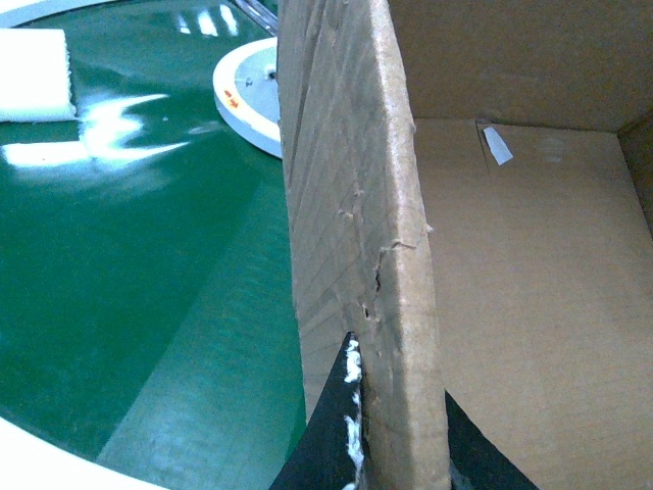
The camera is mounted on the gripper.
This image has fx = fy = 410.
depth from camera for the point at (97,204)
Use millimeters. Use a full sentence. In this image, the depth of the point at (97,204) is roughly 579 millimeters.
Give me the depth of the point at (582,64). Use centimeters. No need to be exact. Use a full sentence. Measured from the camera, the point at (582,64) is 28 centimeters away.
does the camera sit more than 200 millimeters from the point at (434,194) Yes
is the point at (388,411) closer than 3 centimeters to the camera No
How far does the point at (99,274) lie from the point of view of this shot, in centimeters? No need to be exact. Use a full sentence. The camera is separated from the point at (99,274) by 50 centimeters.
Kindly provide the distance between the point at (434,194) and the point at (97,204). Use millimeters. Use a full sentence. In the real scene, the point at (434,194) and the point at (97,204) are separated by 493 millimeters, point to point.
